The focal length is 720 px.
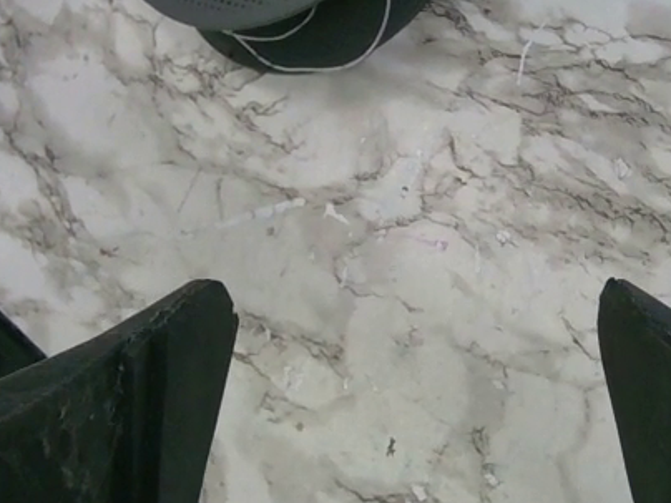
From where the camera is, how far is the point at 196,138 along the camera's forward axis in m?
0.459

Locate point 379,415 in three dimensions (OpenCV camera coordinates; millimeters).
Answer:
(24, 85, 381)

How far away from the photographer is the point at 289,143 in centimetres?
42.8

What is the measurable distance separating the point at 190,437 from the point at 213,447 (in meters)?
0.304

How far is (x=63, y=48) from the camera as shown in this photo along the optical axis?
51.9cm

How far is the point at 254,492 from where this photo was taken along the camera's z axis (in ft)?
1.335

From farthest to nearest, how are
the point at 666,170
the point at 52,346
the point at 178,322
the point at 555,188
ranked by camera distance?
the point at 52,346 → the point at 555,188 → the point at 666,170 → the point at 178,322

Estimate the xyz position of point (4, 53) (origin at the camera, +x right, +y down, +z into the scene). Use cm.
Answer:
(-23.5, -14.3, 54.3)

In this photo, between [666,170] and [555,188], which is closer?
[666,170]

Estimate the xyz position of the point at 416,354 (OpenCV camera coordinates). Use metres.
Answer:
(0.043, 0.053, 0.377)

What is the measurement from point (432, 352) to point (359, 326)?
1.72 inches

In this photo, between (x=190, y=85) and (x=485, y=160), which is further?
(x=190, y=85)

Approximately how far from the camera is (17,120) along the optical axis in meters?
0.528

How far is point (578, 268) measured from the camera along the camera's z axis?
0.345 metres

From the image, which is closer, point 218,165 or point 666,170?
point 666,170

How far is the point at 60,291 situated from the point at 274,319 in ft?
0.516

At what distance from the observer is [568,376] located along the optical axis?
1.119ft

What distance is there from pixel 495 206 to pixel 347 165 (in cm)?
9.0

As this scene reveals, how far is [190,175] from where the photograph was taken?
0.456 meters

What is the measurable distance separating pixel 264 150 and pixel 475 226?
0.139 metres

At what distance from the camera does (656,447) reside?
0.344 ft

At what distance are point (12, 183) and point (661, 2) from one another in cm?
43.0

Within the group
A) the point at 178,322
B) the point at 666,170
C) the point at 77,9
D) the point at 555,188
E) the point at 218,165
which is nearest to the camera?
the point at 178,322
